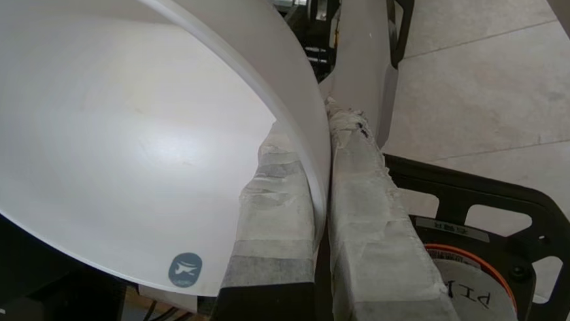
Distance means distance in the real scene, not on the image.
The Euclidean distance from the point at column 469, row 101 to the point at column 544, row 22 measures 25 cm.
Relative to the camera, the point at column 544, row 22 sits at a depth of 94 cm.
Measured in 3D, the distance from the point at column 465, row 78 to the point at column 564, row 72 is 22 cm.
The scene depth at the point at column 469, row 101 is 111 cm.
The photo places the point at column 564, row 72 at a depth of 100 cm.
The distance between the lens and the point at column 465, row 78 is 108 cm.
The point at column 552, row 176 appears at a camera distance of 118 cm.
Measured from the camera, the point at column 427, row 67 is 109 cm away.
